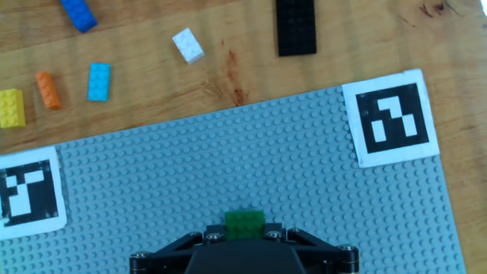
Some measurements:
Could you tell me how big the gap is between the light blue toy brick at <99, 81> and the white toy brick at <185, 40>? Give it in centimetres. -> 5.9 cm
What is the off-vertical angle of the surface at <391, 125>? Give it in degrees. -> 90°
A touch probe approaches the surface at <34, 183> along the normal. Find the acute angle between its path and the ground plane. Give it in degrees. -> 89°
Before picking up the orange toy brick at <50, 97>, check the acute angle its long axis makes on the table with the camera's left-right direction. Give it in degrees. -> 69°
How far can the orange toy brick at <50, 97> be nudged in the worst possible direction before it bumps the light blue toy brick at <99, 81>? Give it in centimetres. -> 2.5 cm
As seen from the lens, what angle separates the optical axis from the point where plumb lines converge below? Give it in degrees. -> 5°
